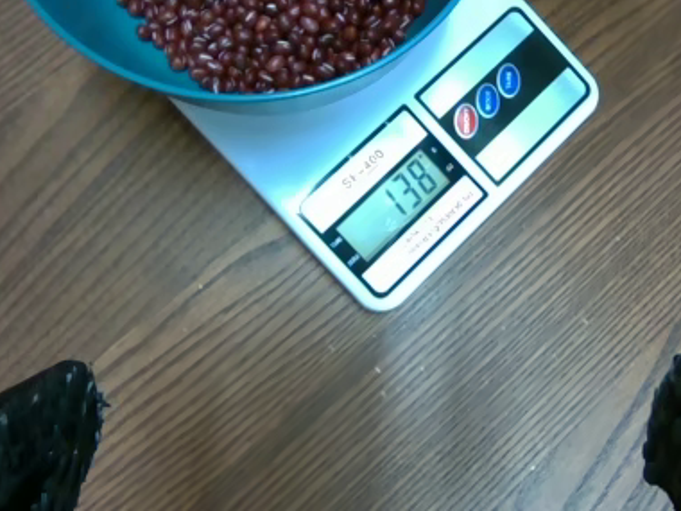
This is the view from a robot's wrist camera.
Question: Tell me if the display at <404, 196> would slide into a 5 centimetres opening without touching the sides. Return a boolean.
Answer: true

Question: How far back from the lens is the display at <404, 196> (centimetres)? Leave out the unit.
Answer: 26.0

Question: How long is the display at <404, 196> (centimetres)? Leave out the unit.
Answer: 5.2

